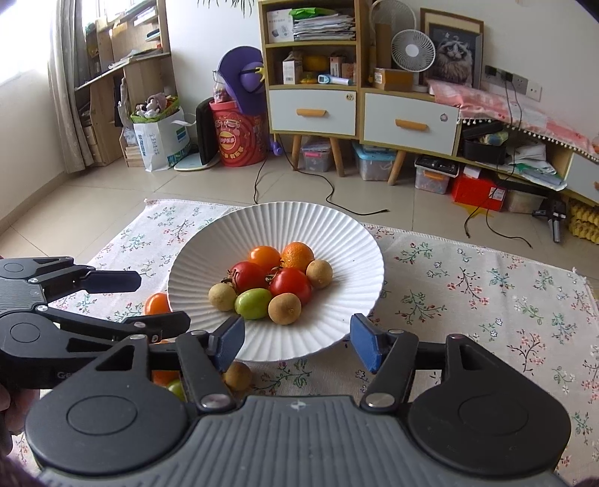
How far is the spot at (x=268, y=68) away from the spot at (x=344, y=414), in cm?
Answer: 117.5
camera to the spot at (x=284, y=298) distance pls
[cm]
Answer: 22.4
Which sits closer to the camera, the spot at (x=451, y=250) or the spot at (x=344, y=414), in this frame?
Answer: spot at (x=344, y=414)
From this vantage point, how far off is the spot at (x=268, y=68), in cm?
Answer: 92.8
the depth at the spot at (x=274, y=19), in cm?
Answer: 78.9
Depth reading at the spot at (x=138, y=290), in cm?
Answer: 29.6
